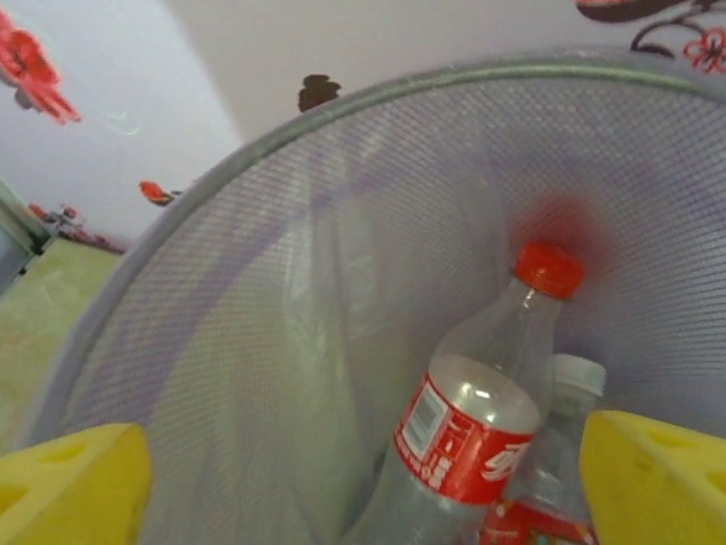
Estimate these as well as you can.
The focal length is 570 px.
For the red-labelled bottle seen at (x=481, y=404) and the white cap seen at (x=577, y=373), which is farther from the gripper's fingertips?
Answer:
The white cap.
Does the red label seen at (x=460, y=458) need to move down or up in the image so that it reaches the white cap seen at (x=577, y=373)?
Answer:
Up.
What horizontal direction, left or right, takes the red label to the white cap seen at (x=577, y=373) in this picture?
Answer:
Right.
